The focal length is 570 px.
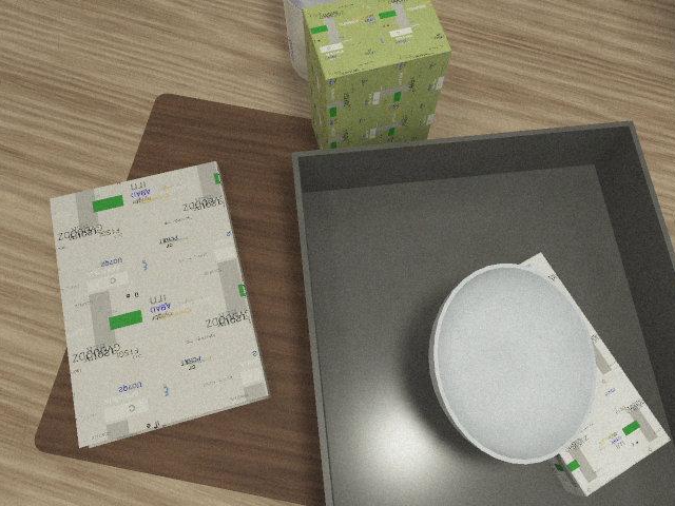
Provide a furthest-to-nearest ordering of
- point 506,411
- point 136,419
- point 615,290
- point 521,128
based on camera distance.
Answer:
point 521,128, point 615,290, point 136,419, point 506,411

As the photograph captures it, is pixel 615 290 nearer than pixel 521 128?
Yes

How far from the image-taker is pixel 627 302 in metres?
0.51

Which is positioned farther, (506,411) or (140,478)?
(140,478)

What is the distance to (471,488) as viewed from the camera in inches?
18.24

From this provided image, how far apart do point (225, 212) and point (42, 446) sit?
0.24m

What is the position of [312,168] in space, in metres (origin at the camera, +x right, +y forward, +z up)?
(-0.021, 0.503, 0.075)

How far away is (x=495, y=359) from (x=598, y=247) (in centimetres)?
17.4

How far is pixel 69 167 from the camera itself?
56.2 centimetres

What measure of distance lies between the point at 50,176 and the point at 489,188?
424 millimetres

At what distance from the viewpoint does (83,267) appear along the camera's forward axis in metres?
0.51

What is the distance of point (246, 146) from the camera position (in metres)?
0.57

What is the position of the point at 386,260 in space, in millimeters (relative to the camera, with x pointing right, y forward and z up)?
(46, 527, -7)

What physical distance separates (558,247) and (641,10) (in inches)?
12.25

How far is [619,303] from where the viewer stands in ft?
1.68

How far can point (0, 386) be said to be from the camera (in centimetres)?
49.6

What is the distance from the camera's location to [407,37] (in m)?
0.42
